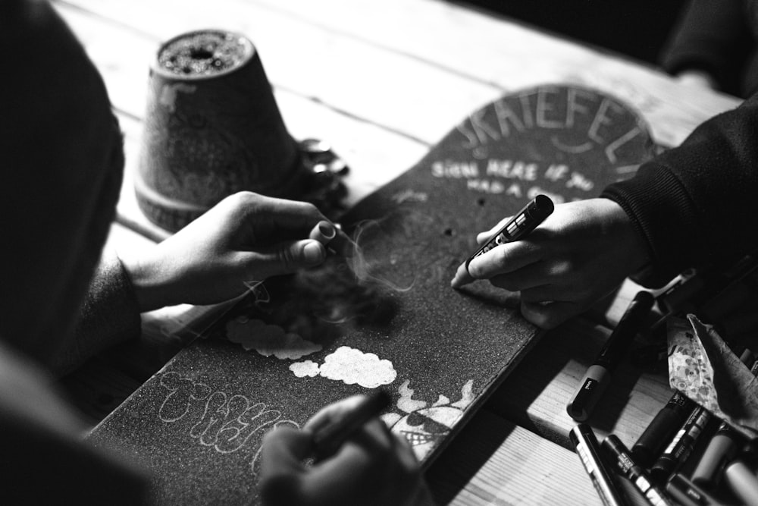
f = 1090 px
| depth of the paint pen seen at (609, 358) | 93.6cm. |
